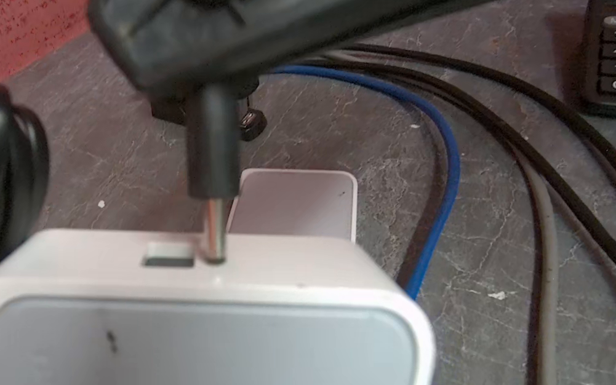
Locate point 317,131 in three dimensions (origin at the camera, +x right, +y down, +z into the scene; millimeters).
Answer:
(3, -41, 336)

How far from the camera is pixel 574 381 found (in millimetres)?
204

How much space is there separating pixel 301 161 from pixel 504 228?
12.5 centimetres

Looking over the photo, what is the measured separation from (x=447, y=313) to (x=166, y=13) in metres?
0.20

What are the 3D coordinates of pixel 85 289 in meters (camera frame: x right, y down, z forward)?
(-0.030, 0.012, 0.051)

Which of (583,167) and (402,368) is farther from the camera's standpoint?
(583,167)

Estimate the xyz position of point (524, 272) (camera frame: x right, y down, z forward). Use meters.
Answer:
(0.103, 0.040, 0.245)

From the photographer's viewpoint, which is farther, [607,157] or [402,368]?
[607,157]

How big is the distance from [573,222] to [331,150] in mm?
139

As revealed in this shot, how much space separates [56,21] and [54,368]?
1.923ft

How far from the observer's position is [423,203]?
0.28m

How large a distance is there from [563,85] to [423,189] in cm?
14.8

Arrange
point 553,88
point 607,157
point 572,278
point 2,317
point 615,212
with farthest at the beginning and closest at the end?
point 553,88, point 607,157, point 615,212, point 572,278, point 2,317

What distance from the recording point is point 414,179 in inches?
11.67

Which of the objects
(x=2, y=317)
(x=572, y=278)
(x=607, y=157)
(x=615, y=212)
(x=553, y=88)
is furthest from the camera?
(x=553, y=88)

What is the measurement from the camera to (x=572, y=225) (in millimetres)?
269

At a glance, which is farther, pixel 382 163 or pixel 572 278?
pixel 382 163

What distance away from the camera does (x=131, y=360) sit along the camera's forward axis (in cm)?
5.3

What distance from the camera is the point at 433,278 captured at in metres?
0.24

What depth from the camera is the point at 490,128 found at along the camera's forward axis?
0.33 m

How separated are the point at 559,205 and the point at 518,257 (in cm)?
4.6

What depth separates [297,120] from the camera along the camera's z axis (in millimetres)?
348

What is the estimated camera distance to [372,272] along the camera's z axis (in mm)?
68
